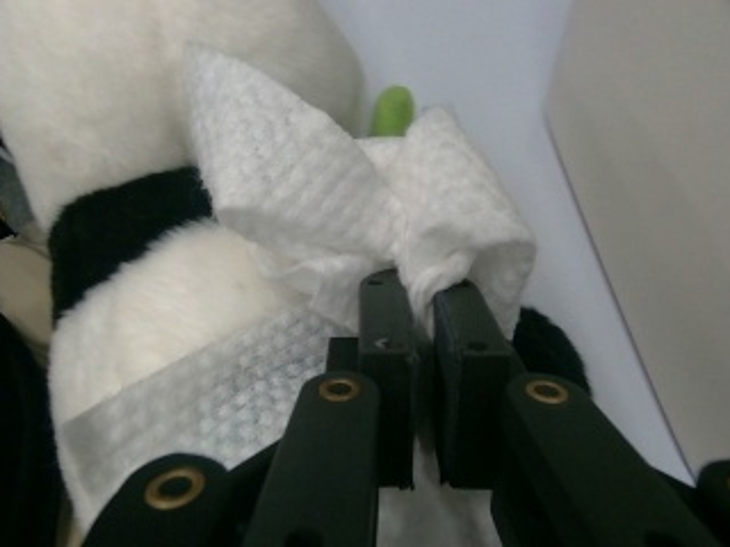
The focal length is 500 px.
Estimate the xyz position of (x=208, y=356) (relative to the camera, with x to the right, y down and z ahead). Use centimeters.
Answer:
(-3.4, 1.8, 10.6)

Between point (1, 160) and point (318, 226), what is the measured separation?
55.84 inches

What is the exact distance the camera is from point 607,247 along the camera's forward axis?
23.5 cm

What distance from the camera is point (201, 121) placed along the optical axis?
0.403 feet

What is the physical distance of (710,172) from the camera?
0.488 feet

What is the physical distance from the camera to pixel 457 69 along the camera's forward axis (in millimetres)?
310

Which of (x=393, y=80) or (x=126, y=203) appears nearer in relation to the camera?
(x=126, y=203)

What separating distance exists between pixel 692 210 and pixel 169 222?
0.17 meters

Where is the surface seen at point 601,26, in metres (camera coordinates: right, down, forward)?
(0.095, -0.099, 0.198)

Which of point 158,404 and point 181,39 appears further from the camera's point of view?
point 181,39

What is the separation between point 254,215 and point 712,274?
0.486 feet

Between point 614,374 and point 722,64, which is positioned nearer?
point 722,64

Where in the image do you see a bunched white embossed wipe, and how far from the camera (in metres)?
(384, 217), 0.110 metres

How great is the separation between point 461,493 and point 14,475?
35.1cm

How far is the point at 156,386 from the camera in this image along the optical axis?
0.400 ft

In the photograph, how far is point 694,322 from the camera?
0.18 metres

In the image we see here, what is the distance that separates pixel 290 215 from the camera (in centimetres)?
9.9

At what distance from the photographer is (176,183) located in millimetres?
158
